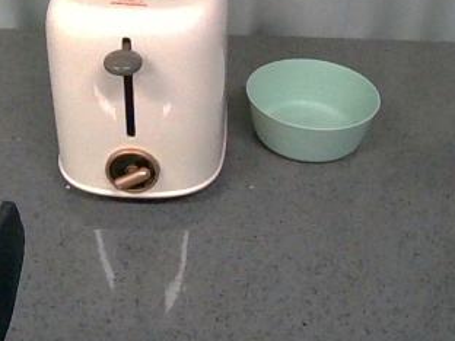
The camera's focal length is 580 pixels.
- will need to grip the mint-green bowl, how wide is it
1: 5 cm 2: 11 cm
- 2
